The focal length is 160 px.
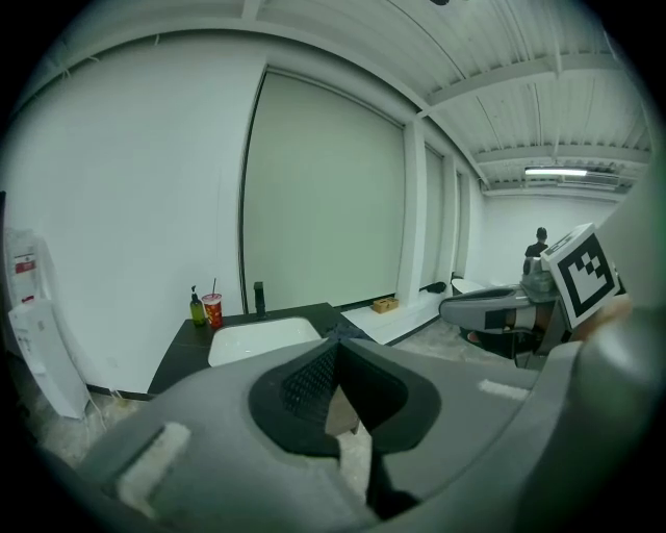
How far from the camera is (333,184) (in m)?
1.138

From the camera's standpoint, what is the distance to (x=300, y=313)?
2.589 feet

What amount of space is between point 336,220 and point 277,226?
1.499 ft

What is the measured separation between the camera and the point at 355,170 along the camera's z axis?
1.201 m

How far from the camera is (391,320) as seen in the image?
4.654 feet

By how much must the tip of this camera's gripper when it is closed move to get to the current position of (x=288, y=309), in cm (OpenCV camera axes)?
(-26.2, 19.8, 71.1)

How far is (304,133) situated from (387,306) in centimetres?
165.8

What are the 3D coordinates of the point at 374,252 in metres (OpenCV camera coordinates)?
(0.365, -0.107, 1.441)

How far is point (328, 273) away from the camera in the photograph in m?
1.251

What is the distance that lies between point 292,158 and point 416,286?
66.61 inches

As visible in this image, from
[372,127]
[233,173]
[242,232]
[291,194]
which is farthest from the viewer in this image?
[372,127]

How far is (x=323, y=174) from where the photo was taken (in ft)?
3.554

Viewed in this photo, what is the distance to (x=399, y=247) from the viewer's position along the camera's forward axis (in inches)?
62.86

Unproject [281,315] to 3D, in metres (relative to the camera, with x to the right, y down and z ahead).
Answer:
(-0.274, 0.267, 0.756)

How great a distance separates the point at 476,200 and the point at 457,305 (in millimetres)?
3601

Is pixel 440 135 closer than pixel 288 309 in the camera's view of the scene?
No

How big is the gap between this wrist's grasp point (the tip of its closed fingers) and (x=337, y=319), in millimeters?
689

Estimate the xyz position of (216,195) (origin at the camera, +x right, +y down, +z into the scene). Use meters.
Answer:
(-0.598, -0.348, 0.646)

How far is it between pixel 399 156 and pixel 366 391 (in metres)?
1.922

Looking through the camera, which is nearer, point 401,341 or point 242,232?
point 242,232

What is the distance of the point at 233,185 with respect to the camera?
2.229 feet

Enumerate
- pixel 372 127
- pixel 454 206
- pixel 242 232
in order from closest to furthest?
pixel 242 232 < pixel 372 127 < pixel 454 206

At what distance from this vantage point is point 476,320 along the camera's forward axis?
127mm

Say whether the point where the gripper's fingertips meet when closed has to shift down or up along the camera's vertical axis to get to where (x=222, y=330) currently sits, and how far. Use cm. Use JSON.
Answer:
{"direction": "down", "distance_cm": 24.0}

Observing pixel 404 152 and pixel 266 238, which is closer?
pixel 266 238

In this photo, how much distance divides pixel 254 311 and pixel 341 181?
119.0 centimetres

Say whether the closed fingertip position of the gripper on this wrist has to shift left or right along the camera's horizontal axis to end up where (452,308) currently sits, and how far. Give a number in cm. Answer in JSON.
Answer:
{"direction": "right", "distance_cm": 12.6}
